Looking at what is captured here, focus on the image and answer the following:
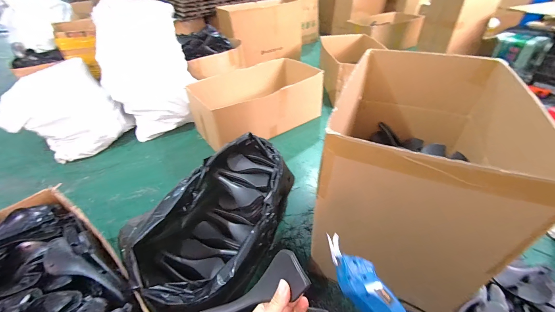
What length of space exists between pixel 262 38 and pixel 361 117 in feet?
4.642

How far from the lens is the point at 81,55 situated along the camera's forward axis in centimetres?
143.7

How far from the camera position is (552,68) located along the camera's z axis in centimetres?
169.0

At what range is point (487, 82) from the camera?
2.573 feet

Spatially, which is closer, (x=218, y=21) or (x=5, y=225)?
(x=5, y=225)

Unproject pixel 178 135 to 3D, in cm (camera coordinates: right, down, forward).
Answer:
(-64.4, -13.1, 153.8)

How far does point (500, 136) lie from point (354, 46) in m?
1.495

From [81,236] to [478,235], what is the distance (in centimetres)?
99.0

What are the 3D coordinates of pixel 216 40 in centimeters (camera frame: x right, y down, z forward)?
(-45.5, -85.8, 174.7)

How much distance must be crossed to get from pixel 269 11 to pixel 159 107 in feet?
3.803

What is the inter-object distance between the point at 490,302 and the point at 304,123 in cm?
113.7

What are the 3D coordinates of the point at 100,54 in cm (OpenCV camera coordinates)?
(-101.7, -58.1, 135.0)

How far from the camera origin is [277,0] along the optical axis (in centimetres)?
223.8

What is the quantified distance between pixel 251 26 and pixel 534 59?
2352 mm

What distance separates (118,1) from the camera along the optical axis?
1.285 metres

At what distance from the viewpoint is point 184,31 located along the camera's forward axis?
2.108m

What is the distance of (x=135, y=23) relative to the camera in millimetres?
1381

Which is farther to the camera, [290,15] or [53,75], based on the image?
[290,15]

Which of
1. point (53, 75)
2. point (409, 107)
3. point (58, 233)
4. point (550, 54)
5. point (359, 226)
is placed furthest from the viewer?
point (550, 54)

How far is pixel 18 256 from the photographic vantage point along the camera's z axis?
0.574m

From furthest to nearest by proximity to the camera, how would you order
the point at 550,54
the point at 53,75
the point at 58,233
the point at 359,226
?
the point at 550,54, the point at 53,75, the point at 58,233, the point at 359,226

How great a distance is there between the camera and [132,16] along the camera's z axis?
1.360 meters
